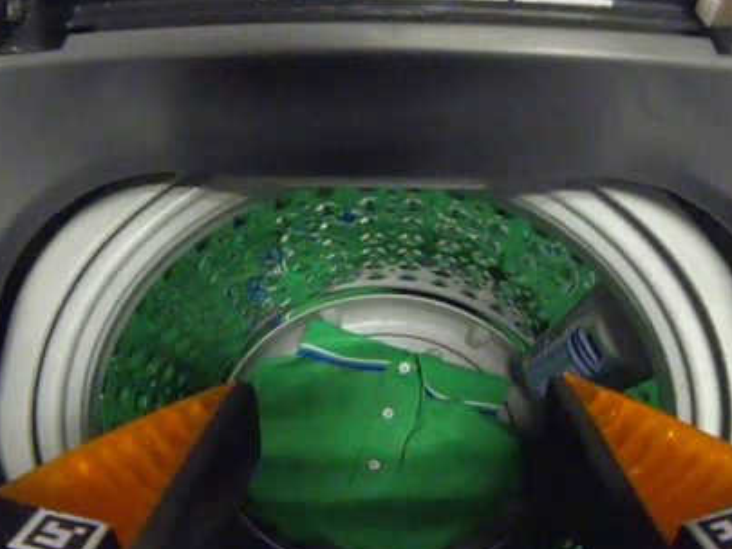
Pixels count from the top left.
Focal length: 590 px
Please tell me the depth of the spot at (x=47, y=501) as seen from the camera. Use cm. 9.7 centimetres
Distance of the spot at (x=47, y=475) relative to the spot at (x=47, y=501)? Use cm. 1.1 centimetres
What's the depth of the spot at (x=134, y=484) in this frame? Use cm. 10.8 centimetres
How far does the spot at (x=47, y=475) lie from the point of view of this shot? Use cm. 10.7 centimetres
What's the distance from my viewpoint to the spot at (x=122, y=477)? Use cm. 11.0 centimetres
